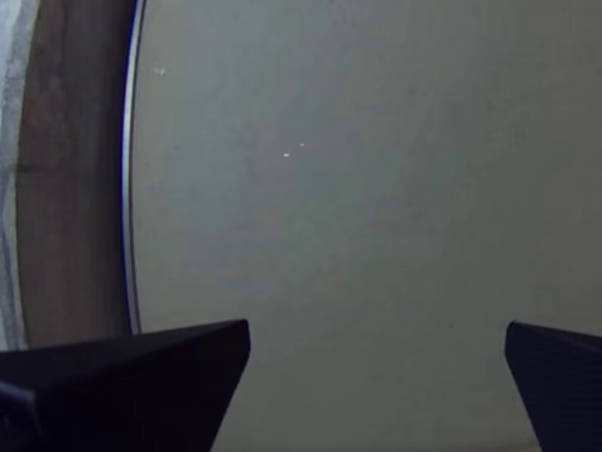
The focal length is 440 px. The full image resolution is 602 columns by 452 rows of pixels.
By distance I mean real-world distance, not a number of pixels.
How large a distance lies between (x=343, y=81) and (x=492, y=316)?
1.338ft

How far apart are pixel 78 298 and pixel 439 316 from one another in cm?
54.6

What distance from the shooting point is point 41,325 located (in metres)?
0.531

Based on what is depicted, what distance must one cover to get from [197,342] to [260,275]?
1.855ft

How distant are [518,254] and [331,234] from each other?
270 millimetres

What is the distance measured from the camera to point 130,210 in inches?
27.40

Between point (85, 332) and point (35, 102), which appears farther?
point (85, 332)

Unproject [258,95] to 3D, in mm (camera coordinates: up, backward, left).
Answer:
(199, -650, 70)

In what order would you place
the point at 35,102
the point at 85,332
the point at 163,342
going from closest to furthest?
the point at 163,342, the point at 35,102, the point at 85,332

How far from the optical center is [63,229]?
597mm

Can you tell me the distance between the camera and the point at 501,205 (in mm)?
571

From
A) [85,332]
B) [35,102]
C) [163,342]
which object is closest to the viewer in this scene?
[163,342]

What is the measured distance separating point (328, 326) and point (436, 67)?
413 mm

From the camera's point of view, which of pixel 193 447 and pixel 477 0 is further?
pixel 477 0

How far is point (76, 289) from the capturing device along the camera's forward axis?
610mm

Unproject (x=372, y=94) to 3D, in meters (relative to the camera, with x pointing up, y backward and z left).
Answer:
(0.193, -0.613, -0.101)

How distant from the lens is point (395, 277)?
0.602m

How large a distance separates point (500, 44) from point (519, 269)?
344 mm

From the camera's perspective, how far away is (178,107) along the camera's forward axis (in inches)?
26.75

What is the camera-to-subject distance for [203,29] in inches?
26.61

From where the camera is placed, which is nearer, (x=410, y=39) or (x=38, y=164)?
(x=38, y=164)

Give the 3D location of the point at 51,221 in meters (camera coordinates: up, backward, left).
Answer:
(0.005, -0.571, 0.374)

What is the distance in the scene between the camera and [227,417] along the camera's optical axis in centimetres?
65.4
